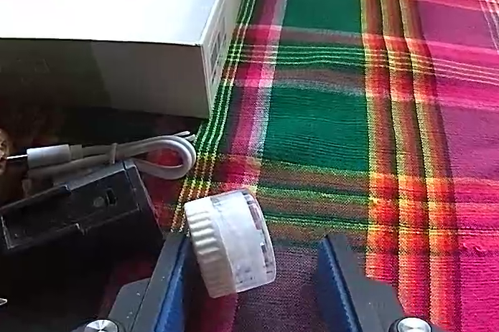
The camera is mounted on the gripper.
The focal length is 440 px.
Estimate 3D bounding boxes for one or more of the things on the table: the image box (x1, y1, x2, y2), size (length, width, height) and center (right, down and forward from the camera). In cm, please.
1. white plastic bottle cap: [185, 189, 276, 298], [2.2, 1.9, 2.7], [-0.4, 2.4, 11.6] cm

